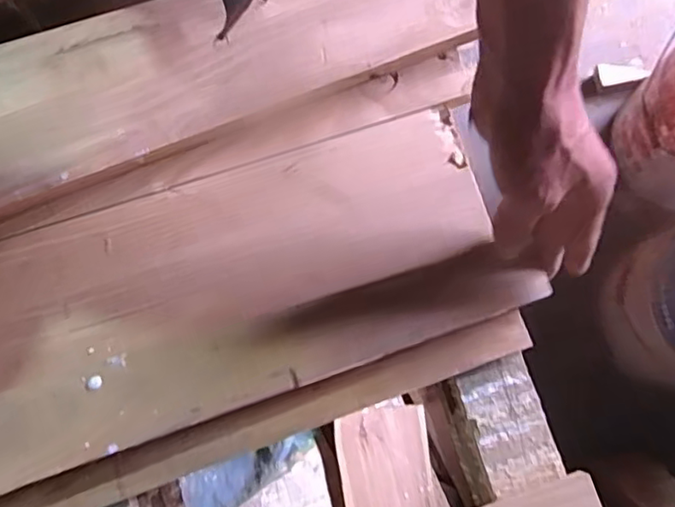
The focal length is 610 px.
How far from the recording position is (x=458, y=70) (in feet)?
1.669

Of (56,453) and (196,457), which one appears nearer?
(56,453)

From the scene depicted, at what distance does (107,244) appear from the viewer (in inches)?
19.15

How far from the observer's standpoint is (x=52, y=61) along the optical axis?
51.8cm

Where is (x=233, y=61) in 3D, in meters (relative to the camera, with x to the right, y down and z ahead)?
(-0.084, -0.156, 0.496)

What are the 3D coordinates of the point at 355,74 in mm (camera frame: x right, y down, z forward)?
(14, -142, 491)

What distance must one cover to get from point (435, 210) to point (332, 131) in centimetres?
10.6

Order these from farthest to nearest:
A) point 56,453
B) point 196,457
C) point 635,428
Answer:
1. point 635,428
2. point 196,457
3. point 56,453

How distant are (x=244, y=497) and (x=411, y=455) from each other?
0.267 metres

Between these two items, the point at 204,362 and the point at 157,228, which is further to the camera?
the point at 157,228

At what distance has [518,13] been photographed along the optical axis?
0.324 metres

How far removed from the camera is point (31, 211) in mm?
486

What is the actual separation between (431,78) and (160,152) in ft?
0.760

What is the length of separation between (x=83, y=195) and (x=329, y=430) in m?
0.616

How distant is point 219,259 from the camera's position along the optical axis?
49.4cm

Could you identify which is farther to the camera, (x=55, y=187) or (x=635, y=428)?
(x=635, y=428)

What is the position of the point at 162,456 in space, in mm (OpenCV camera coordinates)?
(-132, 153, 451)

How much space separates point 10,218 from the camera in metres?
0.483

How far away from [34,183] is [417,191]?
308mm

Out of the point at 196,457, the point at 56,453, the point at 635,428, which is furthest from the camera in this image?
the point at 635,428

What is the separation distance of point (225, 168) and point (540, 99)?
26.0 centimetres

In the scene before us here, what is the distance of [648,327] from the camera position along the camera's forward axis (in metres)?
0.934

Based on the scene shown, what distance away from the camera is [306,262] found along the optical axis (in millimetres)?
494
